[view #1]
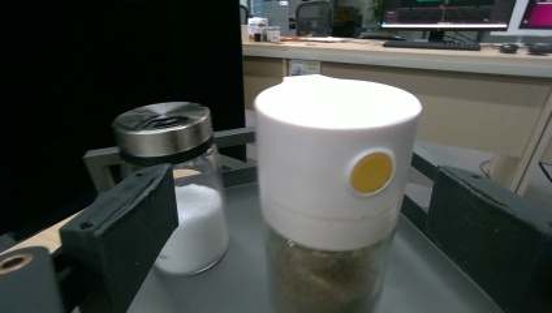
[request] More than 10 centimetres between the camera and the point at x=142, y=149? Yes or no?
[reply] yes
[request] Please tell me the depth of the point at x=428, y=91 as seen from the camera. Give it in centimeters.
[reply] 130 centimetres
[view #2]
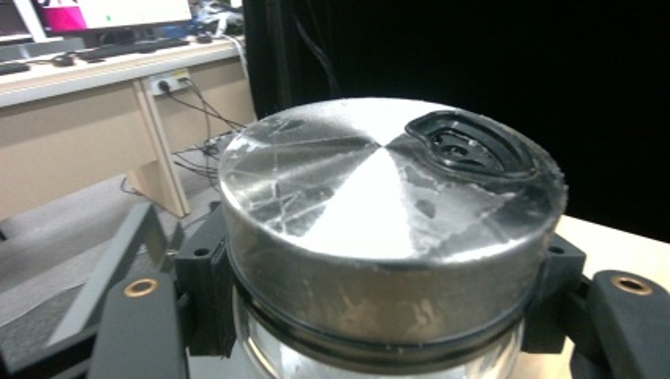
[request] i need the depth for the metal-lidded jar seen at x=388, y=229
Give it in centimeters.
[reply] 5 centimetres
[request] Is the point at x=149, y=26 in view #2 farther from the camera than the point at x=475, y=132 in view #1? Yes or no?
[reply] yes
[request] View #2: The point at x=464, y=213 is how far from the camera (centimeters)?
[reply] 6 centimetres
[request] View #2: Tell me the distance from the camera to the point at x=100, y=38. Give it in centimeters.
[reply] 152 centimetres
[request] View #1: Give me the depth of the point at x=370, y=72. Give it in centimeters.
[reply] 138 centimetres
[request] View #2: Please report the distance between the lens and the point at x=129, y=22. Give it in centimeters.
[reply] 152 centimetres
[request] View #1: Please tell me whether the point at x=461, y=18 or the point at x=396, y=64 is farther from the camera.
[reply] the point at x=461, y=18
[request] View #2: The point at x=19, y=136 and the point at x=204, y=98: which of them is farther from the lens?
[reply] the point at x=204, y=98
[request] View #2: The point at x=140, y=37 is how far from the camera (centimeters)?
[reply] 159 centimetres
